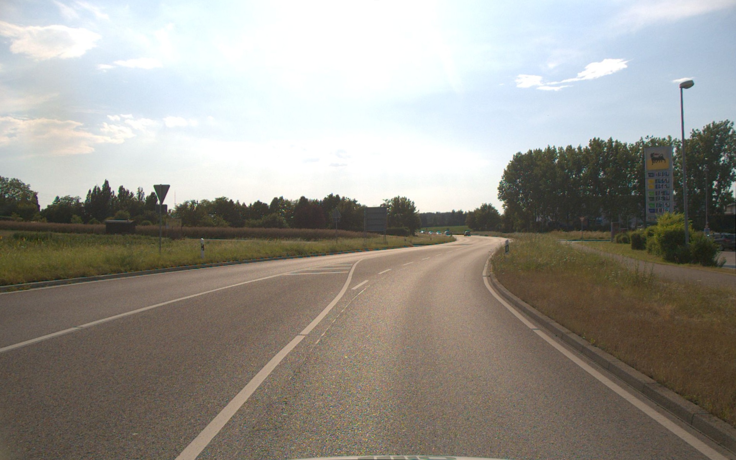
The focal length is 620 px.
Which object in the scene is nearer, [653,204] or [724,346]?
[724,346]

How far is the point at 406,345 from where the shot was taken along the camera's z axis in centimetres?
838

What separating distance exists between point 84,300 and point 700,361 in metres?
11.3

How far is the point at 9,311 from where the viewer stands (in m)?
10.9

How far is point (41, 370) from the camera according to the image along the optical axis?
257 inches

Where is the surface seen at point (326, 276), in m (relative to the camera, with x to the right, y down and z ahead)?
(-1.59, 1.59, 20.43)

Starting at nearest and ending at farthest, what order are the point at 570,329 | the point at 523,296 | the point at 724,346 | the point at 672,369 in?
the point at 672,369, the point at 724,346, the point at 570,329, the point at 523,296

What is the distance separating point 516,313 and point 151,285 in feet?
32.3

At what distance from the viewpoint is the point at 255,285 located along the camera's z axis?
17072mm

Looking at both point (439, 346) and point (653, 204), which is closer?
point (439, 346)

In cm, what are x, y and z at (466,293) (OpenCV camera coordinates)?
(231, 160, 1546)

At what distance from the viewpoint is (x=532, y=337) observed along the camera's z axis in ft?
30.1

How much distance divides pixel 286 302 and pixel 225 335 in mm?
4269

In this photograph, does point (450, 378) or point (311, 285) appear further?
point (311, 285)

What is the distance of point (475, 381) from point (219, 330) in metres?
4.40

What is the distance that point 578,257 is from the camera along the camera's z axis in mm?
23017

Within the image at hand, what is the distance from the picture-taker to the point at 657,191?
43136 millimetres

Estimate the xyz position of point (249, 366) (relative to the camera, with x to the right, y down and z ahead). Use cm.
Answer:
(-138, 149, 688)

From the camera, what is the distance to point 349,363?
7114 millimetres

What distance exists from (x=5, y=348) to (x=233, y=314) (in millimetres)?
4093

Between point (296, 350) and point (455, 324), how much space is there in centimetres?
342

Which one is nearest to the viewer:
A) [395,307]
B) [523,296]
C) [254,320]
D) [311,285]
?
[254,320]

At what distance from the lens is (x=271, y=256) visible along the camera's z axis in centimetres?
3297
